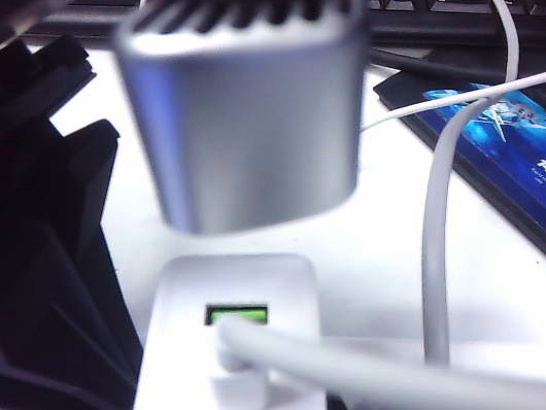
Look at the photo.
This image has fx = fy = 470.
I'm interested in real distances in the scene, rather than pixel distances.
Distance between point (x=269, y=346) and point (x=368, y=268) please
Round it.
14 centimetres

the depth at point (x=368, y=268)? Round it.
20 centimetres

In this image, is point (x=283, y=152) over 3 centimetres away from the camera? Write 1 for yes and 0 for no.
1

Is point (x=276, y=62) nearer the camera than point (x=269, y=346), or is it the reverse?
Point (x=276, y=62)

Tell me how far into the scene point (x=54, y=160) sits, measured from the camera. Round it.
12 centimetres

